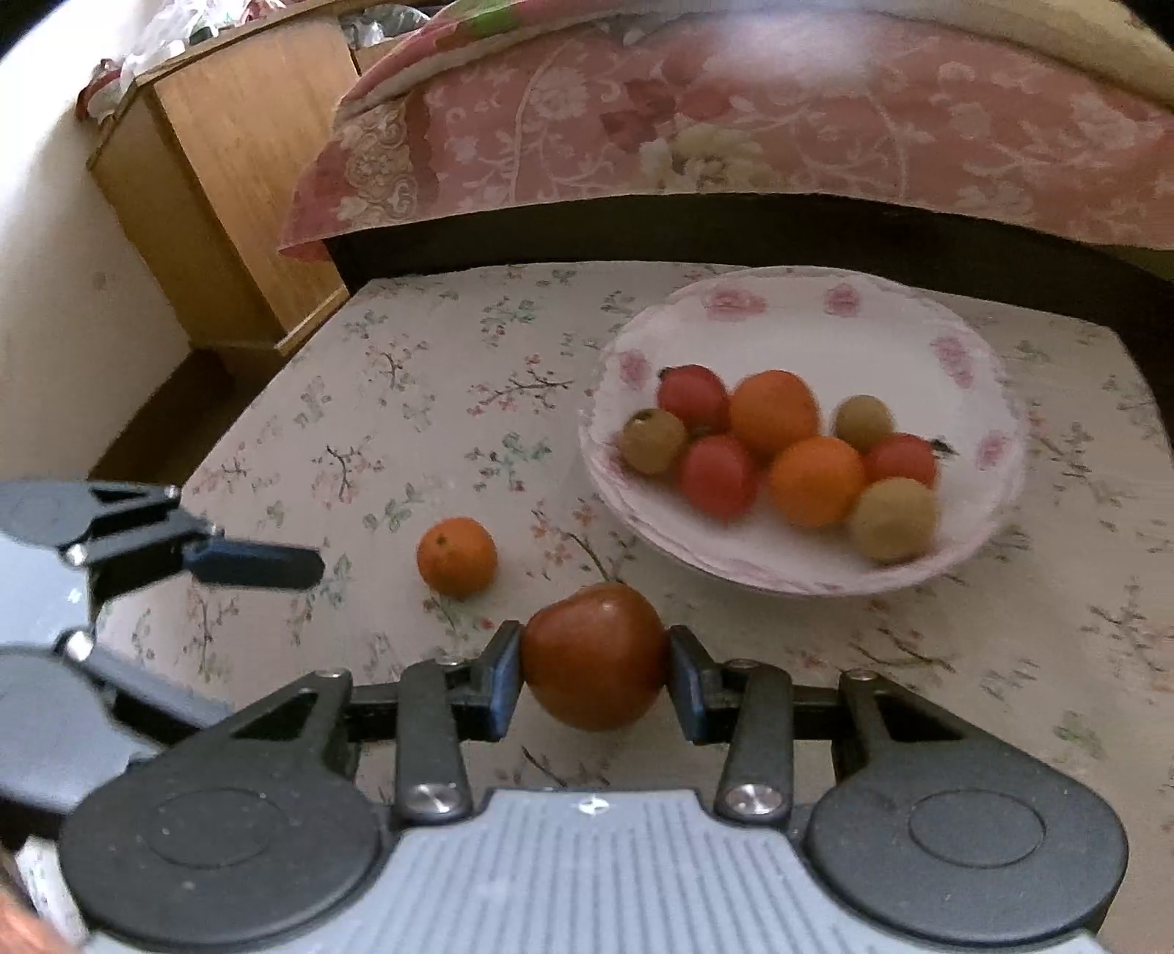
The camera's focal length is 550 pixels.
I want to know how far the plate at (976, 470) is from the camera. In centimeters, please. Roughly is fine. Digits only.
17
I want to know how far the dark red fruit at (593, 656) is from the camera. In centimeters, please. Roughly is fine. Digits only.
13
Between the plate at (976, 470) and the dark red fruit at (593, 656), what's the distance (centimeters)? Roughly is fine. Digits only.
16
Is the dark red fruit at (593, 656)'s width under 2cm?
no
